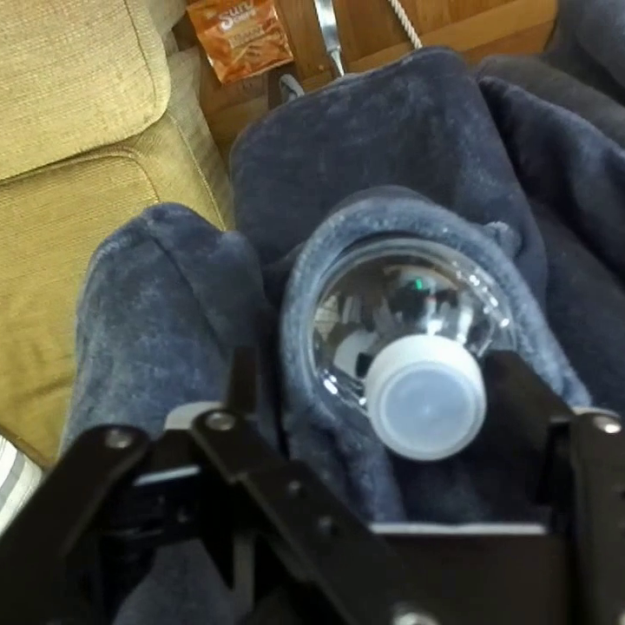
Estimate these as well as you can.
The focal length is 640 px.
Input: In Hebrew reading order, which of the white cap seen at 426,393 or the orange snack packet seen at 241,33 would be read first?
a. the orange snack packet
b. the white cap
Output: b
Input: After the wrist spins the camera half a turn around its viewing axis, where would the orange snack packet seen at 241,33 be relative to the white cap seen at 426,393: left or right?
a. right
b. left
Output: a
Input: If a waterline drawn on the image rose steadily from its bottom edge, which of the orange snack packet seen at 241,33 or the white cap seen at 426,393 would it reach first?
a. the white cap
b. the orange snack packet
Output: a
